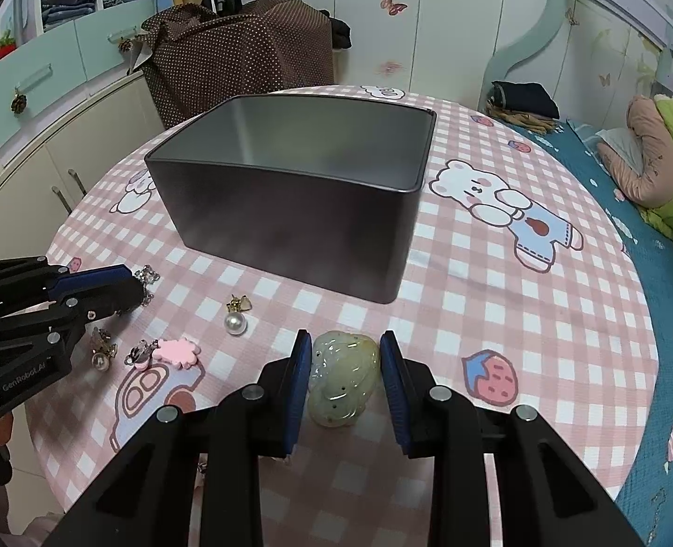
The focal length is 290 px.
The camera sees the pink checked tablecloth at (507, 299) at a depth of 0.143 m.
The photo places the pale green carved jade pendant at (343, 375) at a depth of 0.117 m.
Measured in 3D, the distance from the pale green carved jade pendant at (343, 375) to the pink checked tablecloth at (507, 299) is 0.101 m.
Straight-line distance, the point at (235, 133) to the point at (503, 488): 0.246 m.
